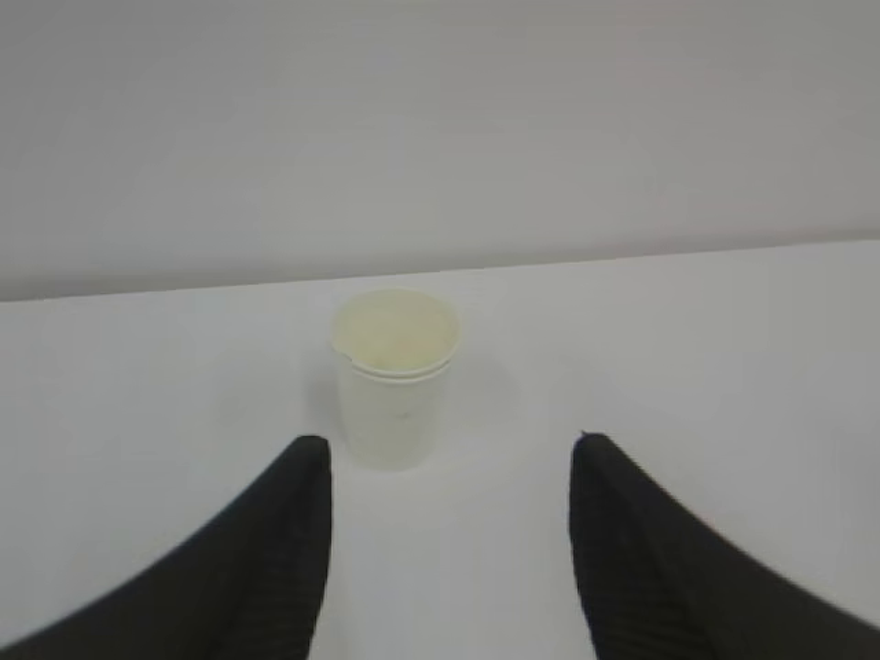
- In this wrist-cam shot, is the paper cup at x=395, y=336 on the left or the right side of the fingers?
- left
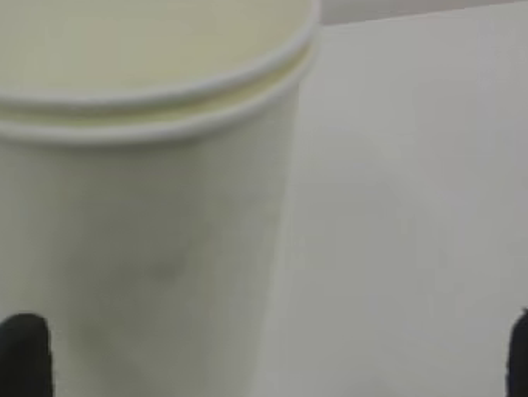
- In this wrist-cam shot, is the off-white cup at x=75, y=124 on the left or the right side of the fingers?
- left
